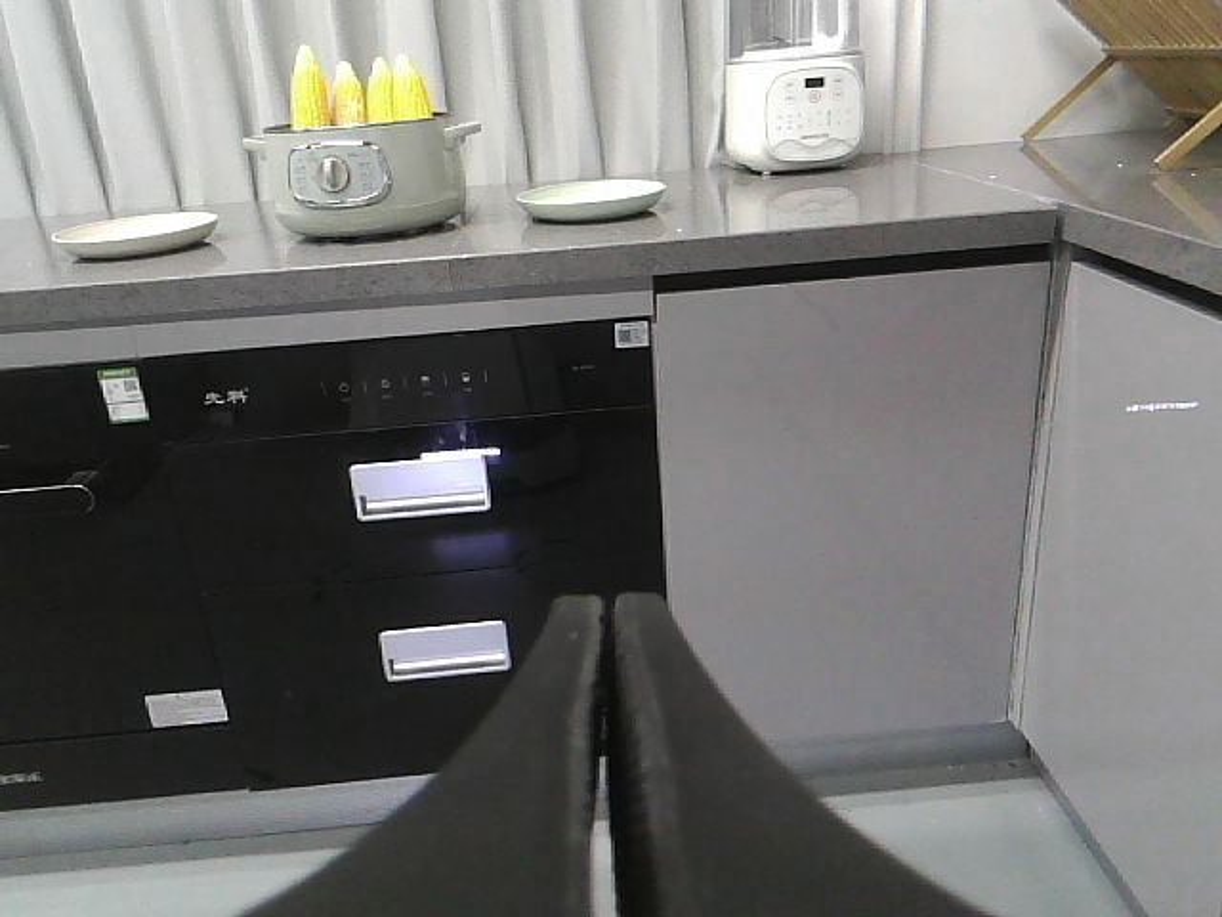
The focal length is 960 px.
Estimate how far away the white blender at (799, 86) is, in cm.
144.7
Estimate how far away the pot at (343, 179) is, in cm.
116.0
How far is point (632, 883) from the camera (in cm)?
7.7
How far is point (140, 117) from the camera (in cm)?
159.1
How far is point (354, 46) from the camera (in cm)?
155.9
